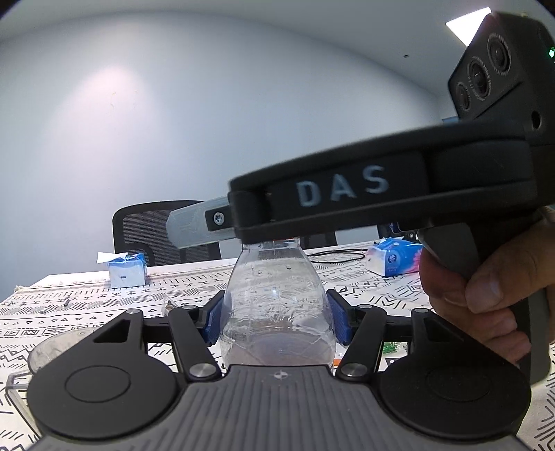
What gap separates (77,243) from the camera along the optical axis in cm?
125.8

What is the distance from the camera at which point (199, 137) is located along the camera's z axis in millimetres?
1591

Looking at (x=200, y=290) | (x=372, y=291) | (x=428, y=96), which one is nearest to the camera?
(x=372, y=291)

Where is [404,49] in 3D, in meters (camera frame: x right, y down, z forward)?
(1.339, -2.055, 1.970)

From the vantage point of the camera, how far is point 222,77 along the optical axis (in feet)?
5.31

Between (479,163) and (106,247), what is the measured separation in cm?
174.7

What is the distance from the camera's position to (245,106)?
1.71 m

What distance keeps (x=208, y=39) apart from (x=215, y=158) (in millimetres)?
1067

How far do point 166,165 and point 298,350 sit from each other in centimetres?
168.6

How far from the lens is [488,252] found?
0.07 meters

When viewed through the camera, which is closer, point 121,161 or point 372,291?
point 372,291

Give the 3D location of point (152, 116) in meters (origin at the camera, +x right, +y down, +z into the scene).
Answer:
(-0.870, -0.830, 1.441)

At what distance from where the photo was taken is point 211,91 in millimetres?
1596

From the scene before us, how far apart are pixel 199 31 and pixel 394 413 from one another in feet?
7.75

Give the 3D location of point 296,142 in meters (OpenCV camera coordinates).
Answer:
(0.117, -0.747, 1.886)

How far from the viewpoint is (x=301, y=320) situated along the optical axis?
0.11m

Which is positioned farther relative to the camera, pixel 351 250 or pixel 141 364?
pixel 351 250

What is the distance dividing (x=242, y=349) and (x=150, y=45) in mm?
2206

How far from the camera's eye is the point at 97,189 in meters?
1.31

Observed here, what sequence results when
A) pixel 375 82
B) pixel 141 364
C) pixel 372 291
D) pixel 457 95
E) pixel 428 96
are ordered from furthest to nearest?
1. pixel 428 96
2. pixel 375 82
3. pixel 372 291
4. pixel 457 95
5. pixel 141 364

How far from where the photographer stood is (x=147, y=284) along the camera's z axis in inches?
23.82

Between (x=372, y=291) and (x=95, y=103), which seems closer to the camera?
(x=372, y=291)

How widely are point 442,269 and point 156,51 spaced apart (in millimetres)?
2174
